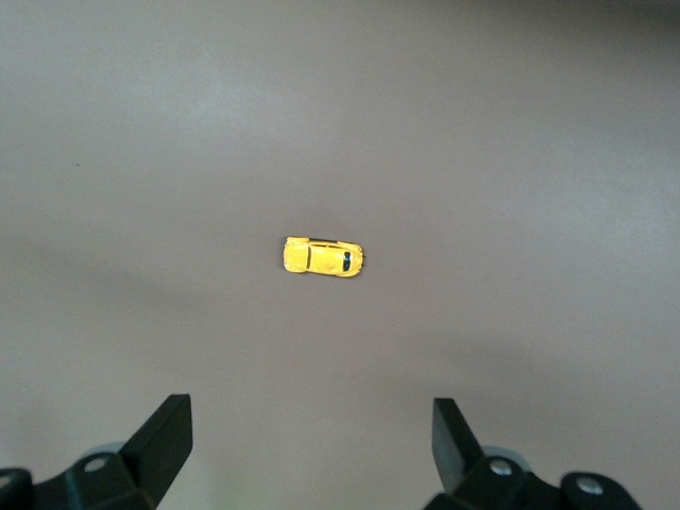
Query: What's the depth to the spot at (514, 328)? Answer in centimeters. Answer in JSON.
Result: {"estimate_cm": 56.2}
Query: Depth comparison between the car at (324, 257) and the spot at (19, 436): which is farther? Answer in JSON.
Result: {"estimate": "spot at (19, 436)"}
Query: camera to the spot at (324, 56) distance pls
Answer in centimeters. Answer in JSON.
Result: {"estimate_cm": 53.0}
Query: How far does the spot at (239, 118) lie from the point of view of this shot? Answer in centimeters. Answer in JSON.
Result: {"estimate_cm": 54.8}
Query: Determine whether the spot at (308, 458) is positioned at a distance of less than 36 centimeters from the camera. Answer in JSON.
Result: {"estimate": false}
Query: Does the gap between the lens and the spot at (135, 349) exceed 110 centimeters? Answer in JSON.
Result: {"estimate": false}
